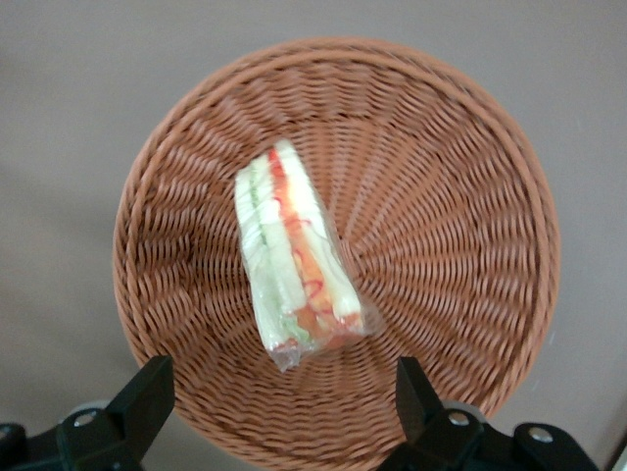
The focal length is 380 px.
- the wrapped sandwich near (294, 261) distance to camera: 19.1cm
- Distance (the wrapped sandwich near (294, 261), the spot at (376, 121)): 14.2cm
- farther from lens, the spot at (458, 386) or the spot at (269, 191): The spot at (458, 386)
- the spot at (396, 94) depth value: 25.4cm
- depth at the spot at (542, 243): 24.5cm
